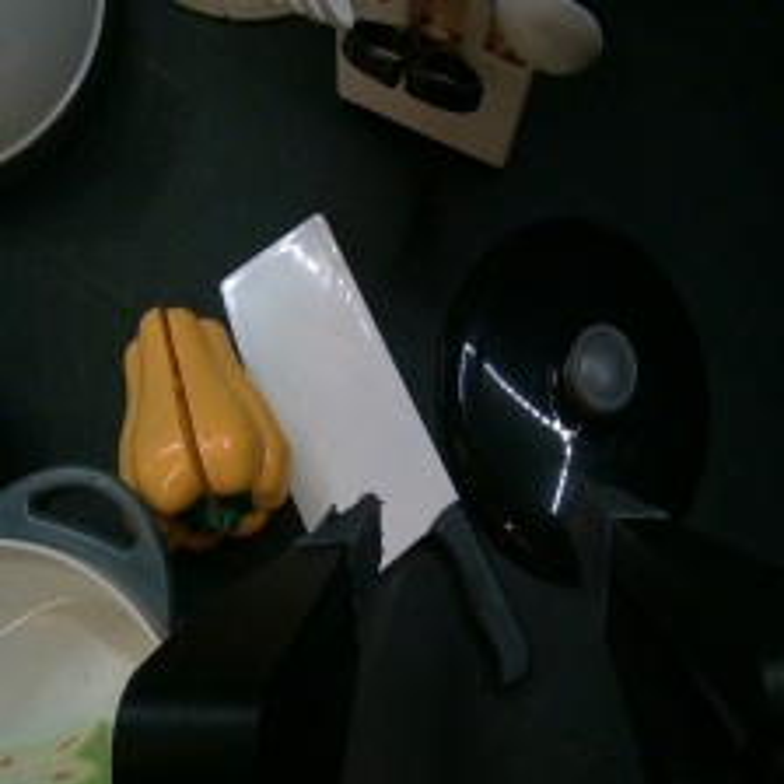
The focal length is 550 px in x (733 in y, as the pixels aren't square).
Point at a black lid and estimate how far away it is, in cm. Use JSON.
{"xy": [579, 386], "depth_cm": 19.7}
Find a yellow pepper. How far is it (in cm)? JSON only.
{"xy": [190, 421], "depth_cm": 16.1}
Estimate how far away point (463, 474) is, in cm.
20.6
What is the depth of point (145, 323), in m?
0.18
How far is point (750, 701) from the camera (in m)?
0.07
